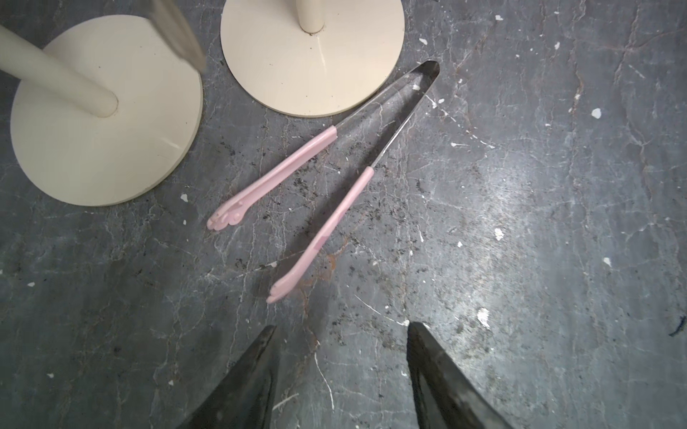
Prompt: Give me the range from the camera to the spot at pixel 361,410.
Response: 14.9 cm

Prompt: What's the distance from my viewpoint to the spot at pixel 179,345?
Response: 15.5 cm

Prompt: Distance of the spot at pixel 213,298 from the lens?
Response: 15.9 cm

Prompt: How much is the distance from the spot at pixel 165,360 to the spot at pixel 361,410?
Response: 12.8 cm

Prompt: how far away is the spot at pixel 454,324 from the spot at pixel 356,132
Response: 13.8 cm

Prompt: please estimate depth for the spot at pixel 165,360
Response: 15.4 cm

